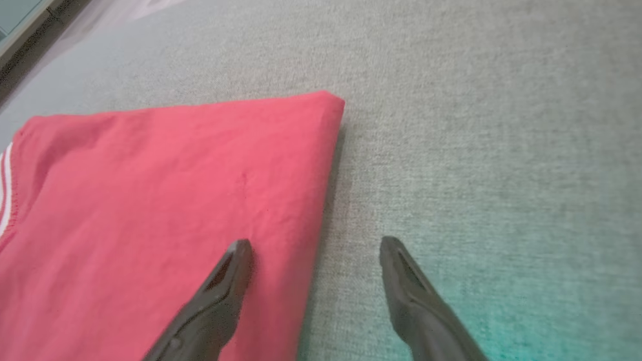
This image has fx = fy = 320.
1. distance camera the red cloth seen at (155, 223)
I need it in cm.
12.0 centimeters.
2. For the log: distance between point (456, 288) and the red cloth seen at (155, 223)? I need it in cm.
11.1 centimeters.
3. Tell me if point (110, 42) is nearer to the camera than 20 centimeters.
No.
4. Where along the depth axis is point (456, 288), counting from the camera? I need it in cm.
9.9 centimeters.
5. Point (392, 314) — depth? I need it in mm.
85 millimeters.
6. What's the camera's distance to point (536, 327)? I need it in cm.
8.7 centimeters.
